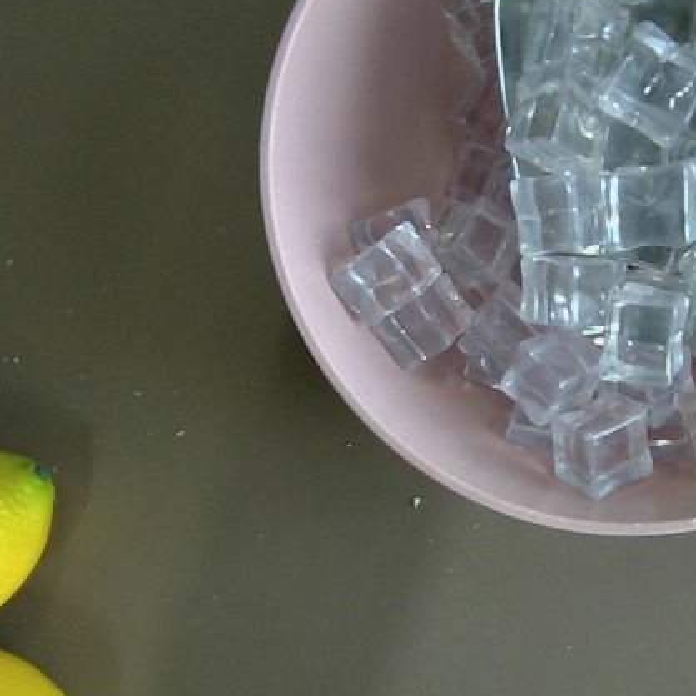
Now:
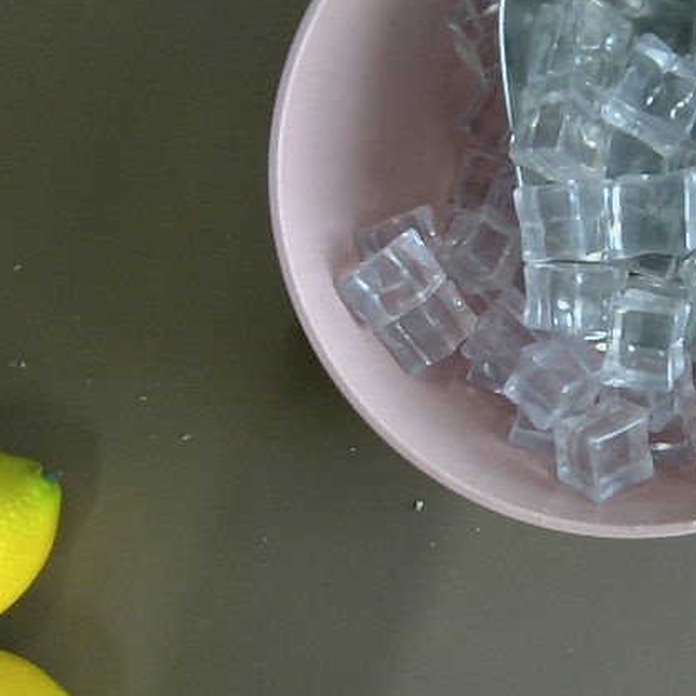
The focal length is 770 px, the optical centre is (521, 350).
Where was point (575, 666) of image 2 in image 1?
[574, 664]
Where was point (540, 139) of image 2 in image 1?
[536, 129]
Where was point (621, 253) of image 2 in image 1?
[620, 246]
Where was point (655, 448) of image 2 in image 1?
[654, 444]
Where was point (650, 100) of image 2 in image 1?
[648, 90]
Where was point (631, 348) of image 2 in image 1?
[630, 343]
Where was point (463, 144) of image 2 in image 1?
[460, 136]
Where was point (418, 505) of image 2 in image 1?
[416, 502]
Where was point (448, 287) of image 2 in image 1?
[444, 280]
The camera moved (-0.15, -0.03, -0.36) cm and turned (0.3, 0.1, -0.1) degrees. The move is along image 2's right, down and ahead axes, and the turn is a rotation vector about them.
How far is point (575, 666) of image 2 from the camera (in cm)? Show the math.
In image 1: (574, 664)
Lens distortion: small
Without the rotation = (574, 664) rotated by (-0.3, -0.1, 0.1) degrees = (572, 669)
Disparity in x = 572 - 575 = -3 px, too small to triangulate
Estimated depth ≈ 31.4 cm
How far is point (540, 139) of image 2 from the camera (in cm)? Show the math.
In image 1: (536, 129)
Lens distortion: small
Without the rotation = (536, 129) rotated by (-0.3, -0.1, 0.1) degrees = (535, 133)
Disparity in y = 133 - 139 = -6 px, too small to triangulate
Estimated depth ≈ 22.3 cm
